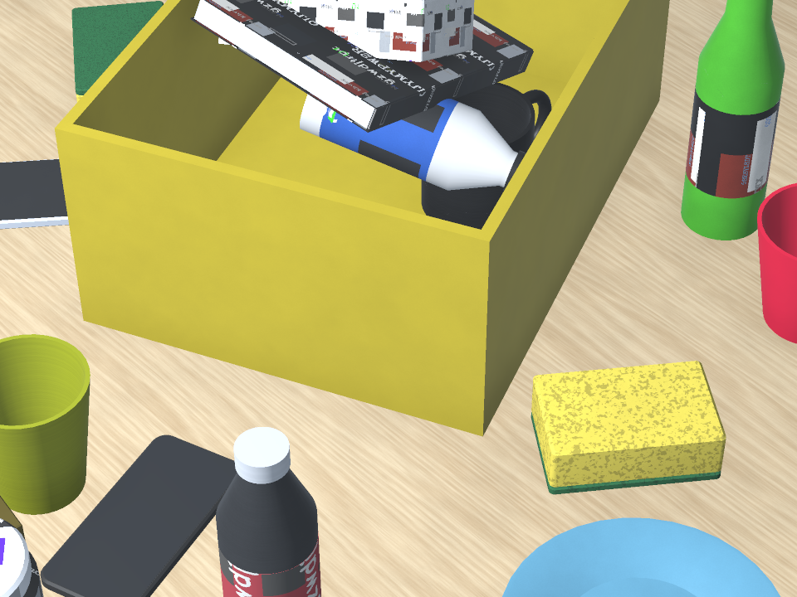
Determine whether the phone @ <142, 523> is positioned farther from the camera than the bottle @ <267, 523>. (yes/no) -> Yes
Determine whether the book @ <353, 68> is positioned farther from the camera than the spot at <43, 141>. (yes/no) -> No
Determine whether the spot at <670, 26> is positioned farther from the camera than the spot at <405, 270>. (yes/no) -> Yes
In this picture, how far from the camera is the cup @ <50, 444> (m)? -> 1.23 m
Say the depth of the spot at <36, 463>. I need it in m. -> 1.24 m
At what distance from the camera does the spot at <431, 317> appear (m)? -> 1.27 m
